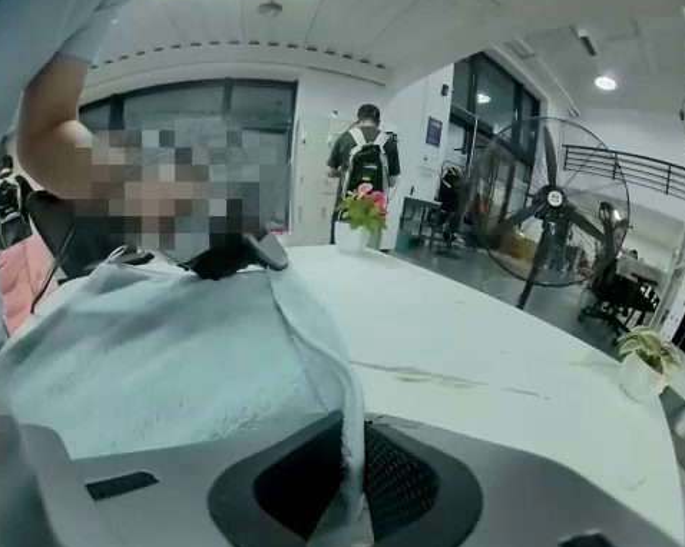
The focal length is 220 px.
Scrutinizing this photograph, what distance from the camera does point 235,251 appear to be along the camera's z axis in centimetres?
26.9

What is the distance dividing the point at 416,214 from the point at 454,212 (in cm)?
74.7

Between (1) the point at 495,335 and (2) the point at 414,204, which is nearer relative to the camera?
(1) the point at 495,335

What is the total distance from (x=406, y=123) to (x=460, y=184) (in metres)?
1.259

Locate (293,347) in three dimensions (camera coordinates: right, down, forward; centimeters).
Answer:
(-3.7, 5.4, 15.3)

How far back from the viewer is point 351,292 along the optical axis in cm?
29.2

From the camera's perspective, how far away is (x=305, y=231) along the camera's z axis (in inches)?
104.97

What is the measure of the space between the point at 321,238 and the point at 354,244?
2314mm

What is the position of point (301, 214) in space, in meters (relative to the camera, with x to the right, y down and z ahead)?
(-0.489, -0.720, 2.594)

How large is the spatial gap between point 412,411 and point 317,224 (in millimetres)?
2684

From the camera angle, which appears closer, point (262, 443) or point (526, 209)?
point (262, 443)

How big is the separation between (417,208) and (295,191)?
1906 millimetres

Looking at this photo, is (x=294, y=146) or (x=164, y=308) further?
(x=294, y=146)

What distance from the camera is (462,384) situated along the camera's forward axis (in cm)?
14.0

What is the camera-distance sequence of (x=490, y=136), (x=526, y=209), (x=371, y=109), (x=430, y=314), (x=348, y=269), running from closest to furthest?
(x=430, y=314)
(x=348, y=269)
(x=526, y=209)
(x=371, y=109)
(x=490, y=136)

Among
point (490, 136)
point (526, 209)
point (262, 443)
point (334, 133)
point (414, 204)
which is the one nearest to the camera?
point (262, 443)

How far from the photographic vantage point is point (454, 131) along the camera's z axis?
3.508 metres

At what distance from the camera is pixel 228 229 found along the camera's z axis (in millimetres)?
232

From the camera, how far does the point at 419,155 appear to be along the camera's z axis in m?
3.120

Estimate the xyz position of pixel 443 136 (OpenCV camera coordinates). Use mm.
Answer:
(1618, -2312, 3157)

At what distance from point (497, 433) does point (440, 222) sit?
3.925m

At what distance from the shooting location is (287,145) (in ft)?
9.527

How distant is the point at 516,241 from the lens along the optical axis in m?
4.239
